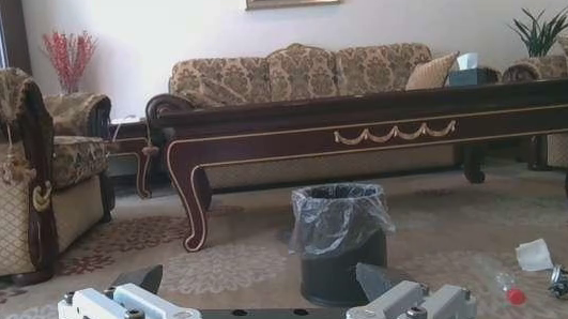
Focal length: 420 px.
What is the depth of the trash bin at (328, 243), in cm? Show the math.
Real size ≈ 22.0 cm
Opposite edges: (291, 242), (385, 246)
Apparent size = √((385 − 291)² + (246 − 242)²) = 94 px
Depth = focal length × real size ÷ apparent size = 420 × 22.0 ÷ 94 = 98.3 cm
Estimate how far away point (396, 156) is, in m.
2.63
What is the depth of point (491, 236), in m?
1.40
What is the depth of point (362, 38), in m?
3.54
